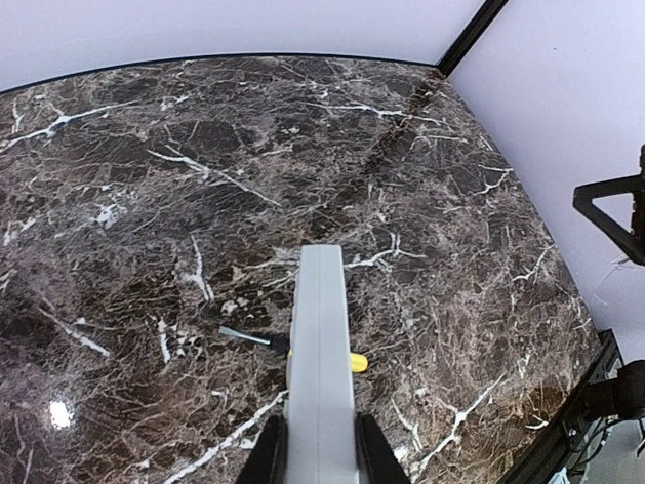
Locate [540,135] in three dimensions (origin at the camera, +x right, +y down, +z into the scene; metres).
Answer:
(0.468, -0.226, 0.631)

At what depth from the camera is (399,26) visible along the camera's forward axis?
602 millimetres

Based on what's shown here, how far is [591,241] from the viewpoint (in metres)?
0.583

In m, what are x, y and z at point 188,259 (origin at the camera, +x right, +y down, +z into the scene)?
(-0.132, 0.018, 0.329)

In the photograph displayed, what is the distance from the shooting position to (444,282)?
0.436 m

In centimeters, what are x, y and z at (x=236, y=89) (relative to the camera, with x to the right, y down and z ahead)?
(-12.1, -21.6, 45.6)

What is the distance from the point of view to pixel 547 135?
618 millimetres

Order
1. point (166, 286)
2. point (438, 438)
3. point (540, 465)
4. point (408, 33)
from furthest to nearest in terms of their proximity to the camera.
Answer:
point (408, 33), point (540, 465), point (438, 438), point (166, 286)

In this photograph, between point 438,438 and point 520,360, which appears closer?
point 438,438

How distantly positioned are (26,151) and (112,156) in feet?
0.385

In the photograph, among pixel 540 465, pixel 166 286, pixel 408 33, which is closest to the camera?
pixel 166 286

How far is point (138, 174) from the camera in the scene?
347mm

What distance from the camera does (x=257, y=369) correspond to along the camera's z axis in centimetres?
30.8

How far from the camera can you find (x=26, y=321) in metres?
0.239

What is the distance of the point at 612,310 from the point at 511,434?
42.2cm

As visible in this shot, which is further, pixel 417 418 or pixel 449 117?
pixel 449 117

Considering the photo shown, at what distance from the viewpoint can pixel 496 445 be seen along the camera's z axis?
0.356 metres

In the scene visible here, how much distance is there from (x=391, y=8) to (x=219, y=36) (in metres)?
0.323

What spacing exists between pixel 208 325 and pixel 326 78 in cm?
43.3

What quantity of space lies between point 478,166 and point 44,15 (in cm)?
72.6

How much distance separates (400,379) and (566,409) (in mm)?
325

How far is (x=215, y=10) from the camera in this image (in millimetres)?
424
